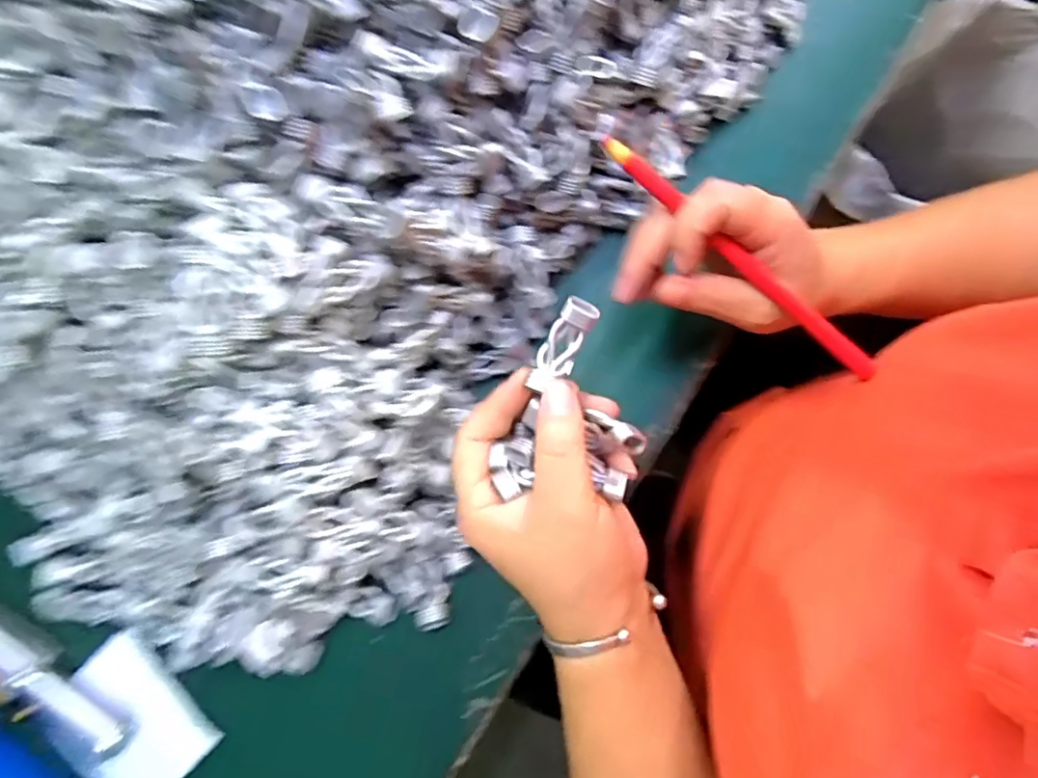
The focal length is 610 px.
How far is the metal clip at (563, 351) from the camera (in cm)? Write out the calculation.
Opposite edges: (586, 300), (538, 392)
Actual size across the view ≈ 4.5 cm
Size in pixels = √((586 − 538)² + (392 − 300)²) = 104 px
Distance from the camera = focal length × actual size ÷ size in pixels = 610 × 4.5 ÷ 104 = 26.4 cm
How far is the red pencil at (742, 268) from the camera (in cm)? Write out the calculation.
Opposite edges: (605, 143), (872, 376)
Actual size across the view ≈ 16.9 cm
Size in pixels = √((872 − 605)² + (376 − 143)²) = 354 px
Distance from the camera = focal length × actual size ÷ size in pixels = 610 × 16.9 ÷ 354 = 29.1 cm
